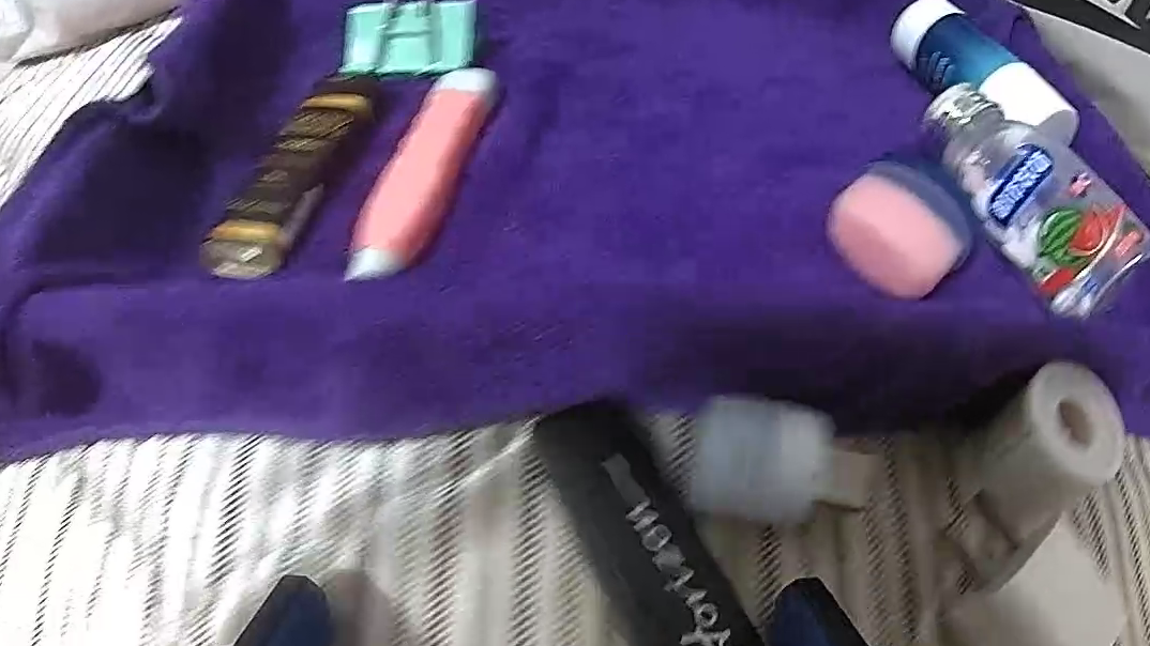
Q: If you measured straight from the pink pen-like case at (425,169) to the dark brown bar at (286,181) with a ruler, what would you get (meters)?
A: 0.038 meters
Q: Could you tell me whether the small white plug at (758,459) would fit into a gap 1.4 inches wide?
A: yes
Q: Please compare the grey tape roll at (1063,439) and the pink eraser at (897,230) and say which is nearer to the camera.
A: the grey tape roll
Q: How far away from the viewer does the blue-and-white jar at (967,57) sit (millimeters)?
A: 175 millimeters
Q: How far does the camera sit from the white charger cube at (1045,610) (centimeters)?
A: 8.9 centimeters
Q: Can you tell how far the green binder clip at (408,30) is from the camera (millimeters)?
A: 187 millimeters
